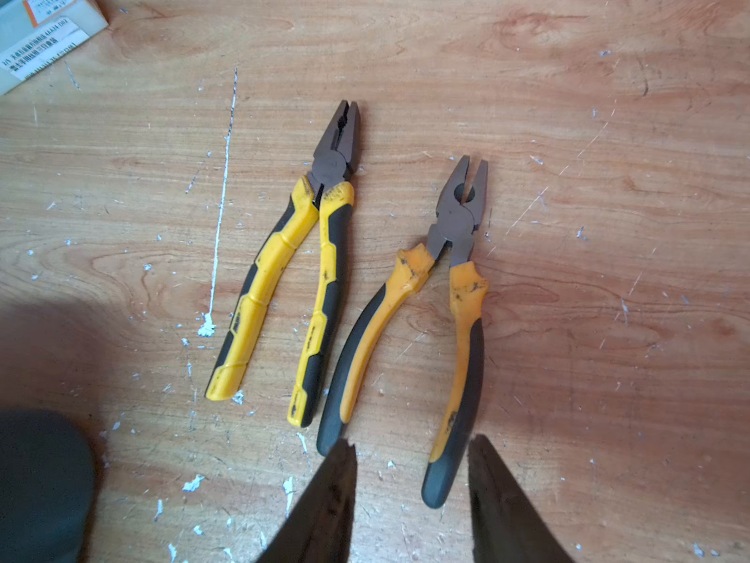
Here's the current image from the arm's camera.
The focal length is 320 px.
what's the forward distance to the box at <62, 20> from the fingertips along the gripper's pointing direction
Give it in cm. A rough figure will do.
approx. 23 centimetres
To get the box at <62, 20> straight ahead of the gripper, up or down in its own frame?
up
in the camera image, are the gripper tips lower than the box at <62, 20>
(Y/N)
Y
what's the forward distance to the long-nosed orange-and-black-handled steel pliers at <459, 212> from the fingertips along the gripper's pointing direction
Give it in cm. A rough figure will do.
approx. 10 centimetres
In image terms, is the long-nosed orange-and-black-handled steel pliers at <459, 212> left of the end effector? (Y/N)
N
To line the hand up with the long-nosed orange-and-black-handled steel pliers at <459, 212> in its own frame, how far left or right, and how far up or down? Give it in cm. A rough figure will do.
right by 2 centimetres and up by 4 centimetres
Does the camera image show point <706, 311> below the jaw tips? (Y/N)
N
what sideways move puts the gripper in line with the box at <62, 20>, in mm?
left by 268 millimetres
